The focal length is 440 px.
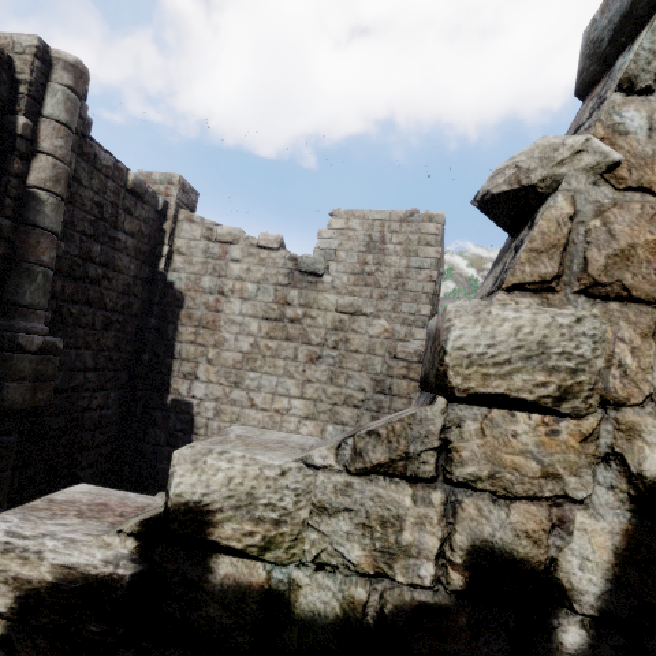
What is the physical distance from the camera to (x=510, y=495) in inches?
75.7

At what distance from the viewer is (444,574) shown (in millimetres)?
1895

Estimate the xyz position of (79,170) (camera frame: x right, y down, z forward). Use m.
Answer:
(-4.97, -3.11, 8.95)

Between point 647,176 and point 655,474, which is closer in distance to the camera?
point 655,474

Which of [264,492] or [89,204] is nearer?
[264,492]

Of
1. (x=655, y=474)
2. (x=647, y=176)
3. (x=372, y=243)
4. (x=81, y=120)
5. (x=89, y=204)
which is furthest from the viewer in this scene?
(x=372, y=243)

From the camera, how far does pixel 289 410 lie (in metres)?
11.2

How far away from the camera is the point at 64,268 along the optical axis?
8.75 metres

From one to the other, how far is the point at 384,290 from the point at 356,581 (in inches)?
579

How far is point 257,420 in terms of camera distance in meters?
11.3

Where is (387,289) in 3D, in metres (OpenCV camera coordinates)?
(2.15, -1.35, 16.26)

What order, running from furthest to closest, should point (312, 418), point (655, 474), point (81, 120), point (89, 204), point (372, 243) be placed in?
point (372, 243) > point (312, 418) > point (89, 204) > point (81, 120) > point (655, 474)

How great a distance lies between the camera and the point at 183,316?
1192 centimetres

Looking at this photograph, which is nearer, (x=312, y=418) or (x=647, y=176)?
(x=647, y=176)

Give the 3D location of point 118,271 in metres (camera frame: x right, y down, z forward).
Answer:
(-5.01, -1.31, 10.46)

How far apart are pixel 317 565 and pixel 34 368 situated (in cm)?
712

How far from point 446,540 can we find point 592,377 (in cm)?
97

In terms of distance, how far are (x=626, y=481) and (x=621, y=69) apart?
1944 mm

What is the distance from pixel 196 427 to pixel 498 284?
35.0 feet

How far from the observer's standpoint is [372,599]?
190cm

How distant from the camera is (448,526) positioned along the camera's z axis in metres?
1.92

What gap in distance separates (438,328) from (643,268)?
0.91 meters

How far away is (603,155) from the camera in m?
2.04
